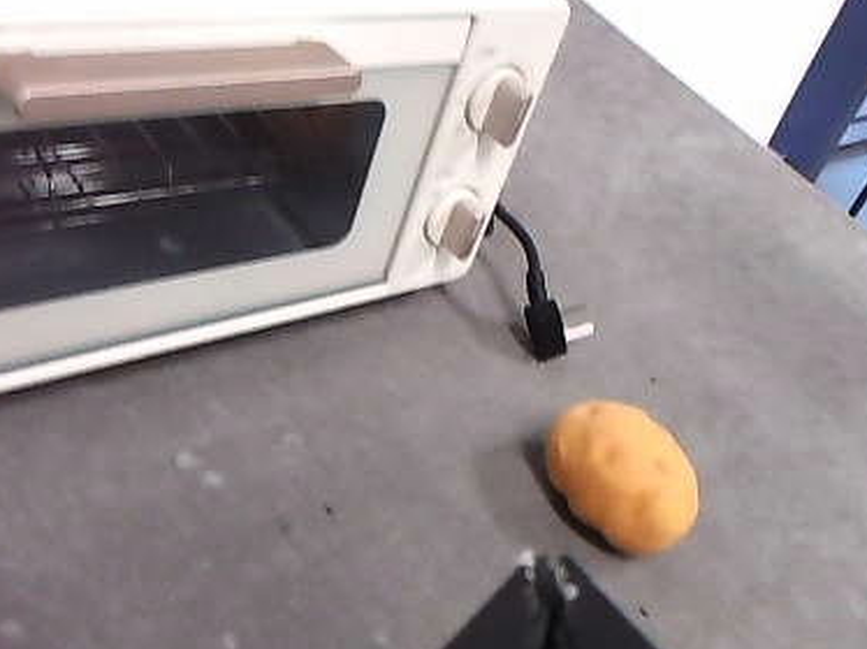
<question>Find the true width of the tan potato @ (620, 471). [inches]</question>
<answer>around 3.5 in</answer>
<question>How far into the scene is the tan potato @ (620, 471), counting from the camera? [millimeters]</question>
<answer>around 527 mm</answer>
